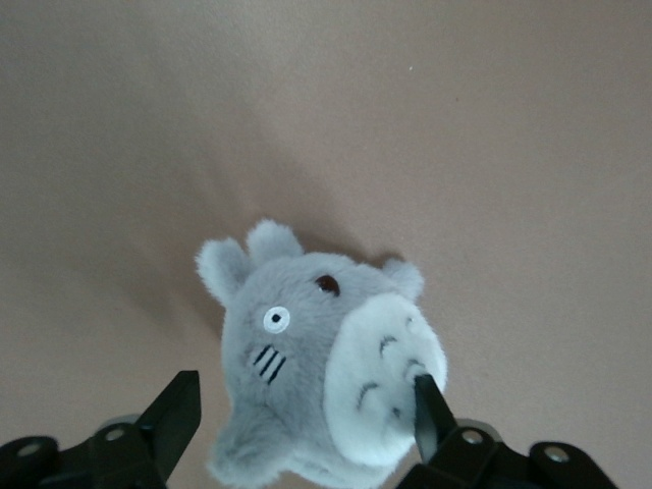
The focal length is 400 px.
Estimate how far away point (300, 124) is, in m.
0.177
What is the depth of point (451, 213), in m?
0.191
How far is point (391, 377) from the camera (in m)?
0.142
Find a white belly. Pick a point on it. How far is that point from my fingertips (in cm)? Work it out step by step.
Where the fingertips would meet: pixel (304, 398), depth: about 16.4 cm
White belly: pixel (365, 372), depth: about 14.0 cm
Ahead = object depth - fingertip depth = 14.0 - 16.4 = -2.4 cm
Right of the fingertips: about 2.3 cm
Down from the fingertips: about -1.9 cm
Total distance = sqrt(ahead^2 + right^2 + down^2) = sqrt((-2.4)^2 + 2.3^2 + (-1.9)^2) = 3.8 cm
